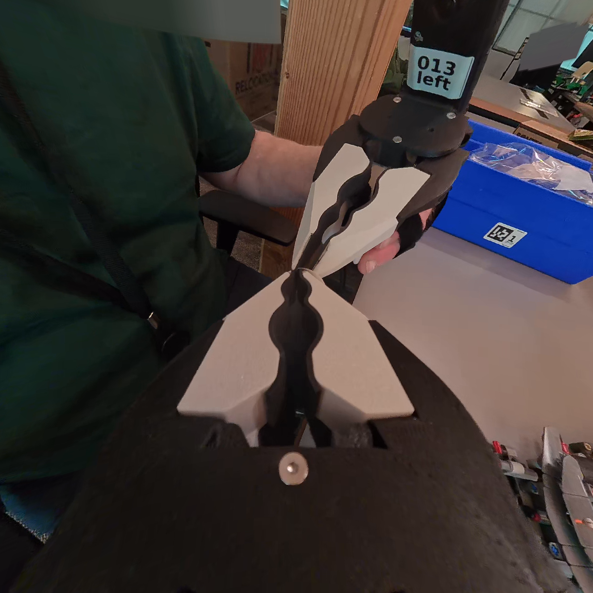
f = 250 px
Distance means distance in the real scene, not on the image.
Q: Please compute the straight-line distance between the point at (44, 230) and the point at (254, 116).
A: 321.2 cm
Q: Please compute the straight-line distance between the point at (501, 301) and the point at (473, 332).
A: 8.4 cm
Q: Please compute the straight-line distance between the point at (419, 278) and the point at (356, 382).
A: 29.0 cm
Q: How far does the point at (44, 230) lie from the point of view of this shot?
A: 16.1 cm
